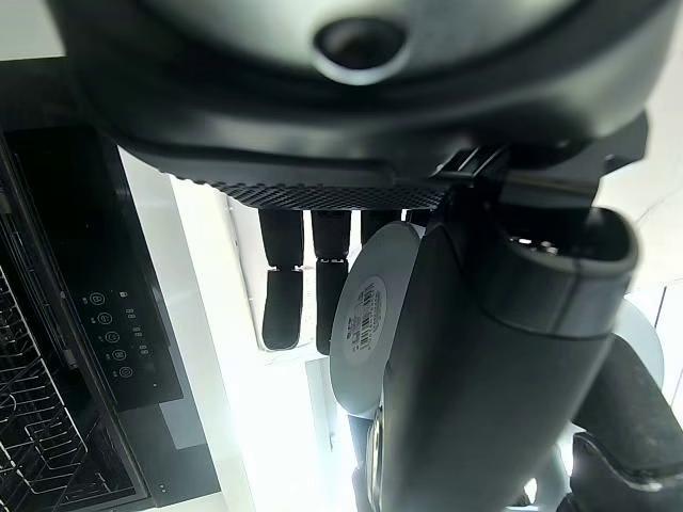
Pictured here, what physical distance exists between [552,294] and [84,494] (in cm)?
66.9

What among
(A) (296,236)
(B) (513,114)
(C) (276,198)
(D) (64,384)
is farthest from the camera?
(D) (64,384)

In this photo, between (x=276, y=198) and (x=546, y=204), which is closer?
(x=546, y=204)

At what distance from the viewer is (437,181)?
3.45 inches

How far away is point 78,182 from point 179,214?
0.104 metres

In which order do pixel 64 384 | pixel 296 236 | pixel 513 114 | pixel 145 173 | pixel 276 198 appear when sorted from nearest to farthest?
pixel 513 114 < pixel 276 198 < pixel 296 236 < pixel 145 173 < pixel 64 384

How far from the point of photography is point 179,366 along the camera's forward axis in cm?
42.5

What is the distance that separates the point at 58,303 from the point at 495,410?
471 mm

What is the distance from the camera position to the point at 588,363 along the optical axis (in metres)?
0.060

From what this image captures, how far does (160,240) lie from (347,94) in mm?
372

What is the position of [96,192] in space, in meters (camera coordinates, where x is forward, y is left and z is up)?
(0.341, 0.277, 0.081)

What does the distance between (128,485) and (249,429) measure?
0.198 metres

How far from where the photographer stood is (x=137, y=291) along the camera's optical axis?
38.4cm

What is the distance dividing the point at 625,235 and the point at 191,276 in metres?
0.400

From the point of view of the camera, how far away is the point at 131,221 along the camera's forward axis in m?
0.358

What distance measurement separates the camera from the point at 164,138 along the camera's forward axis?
0.056 m

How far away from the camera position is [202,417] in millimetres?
442

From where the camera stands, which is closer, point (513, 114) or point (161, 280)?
point (513, 114)

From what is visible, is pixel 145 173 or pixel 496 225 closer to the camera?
pixel 496 225

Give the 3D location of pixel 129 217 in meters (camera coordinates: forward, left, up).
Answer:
(0.356, 0.252, 0.057)

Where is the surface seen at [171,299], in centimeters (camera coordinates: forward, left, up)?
(38.0, 21.9, -3.6)

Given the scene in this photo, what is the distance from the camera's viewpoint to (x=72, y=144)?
0.321 m

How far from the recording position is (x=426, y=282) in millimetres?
69
